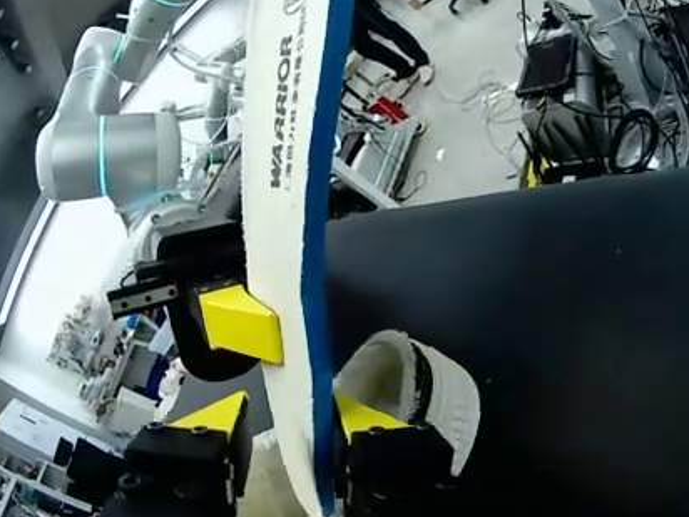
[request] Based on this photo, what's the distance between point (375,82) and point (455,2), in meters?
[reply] Around 1.113 m
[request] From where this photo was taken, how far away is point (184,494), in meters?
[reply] Around 0.060 m
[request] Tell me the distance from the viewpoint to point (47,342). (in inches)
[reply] Around 136.0 in
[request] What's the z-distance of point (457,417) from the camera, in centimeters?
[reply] Around 15.7 cm
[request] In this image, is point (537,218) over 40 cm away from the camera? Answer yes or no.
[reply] No
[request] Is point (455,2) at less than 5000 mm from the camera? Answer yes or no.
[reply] Yes
